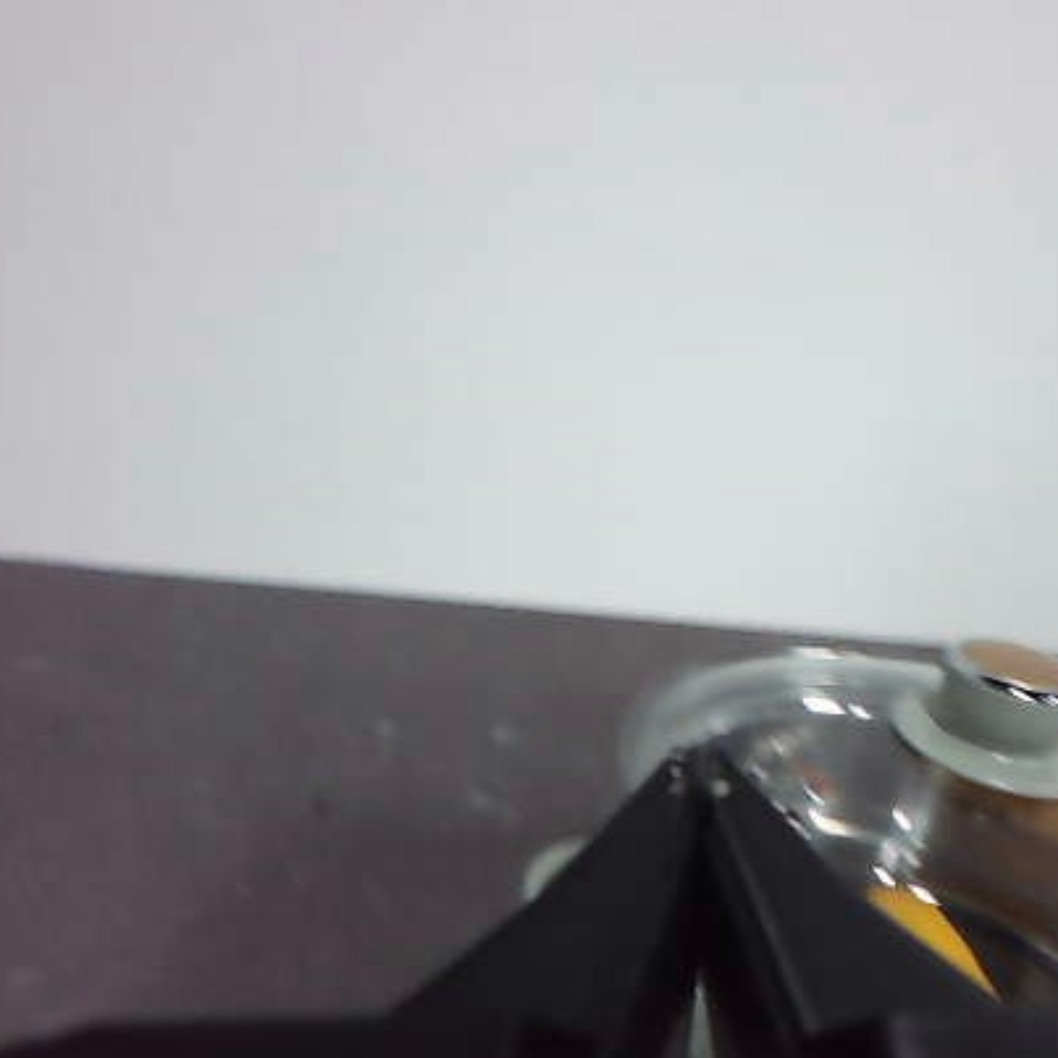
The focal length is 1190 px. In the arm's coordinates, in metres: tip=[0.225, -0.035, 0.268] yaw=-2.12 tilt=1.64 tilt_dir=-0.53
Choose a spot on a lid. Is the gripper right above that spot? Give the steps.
Lid: at (993, 796)
Where the gripper would land: below the picture
Offset right in the picture ≈ 0.108 m
Offset up in the picture ≈ 0.206 m
Picture right, in the arm's axes = (cos(yaw), sin(yaw)) = (cos(-2.12), sin(-2.12)) = (-0.522, -0.853)
Picture up, in the arm's axes = (-sin(yaw), cos(yaw)) = (0.853, -0.522)
Move = offset right × picture right + offset up × picture up = 0.108 × (-0.522, -0.853) + 0.206 × (0.853, -0.522) = (0.119, -0.200) m
Target = tip + move = (0.225, -0.035) + (0.119, -0.200) = (0.344, -0.235) m
Length of the move = √(0.119² + (-0.200)²) = 0.233 m
Lined up (within 0.02 m)? 0.233 ≥ 0.02, so no
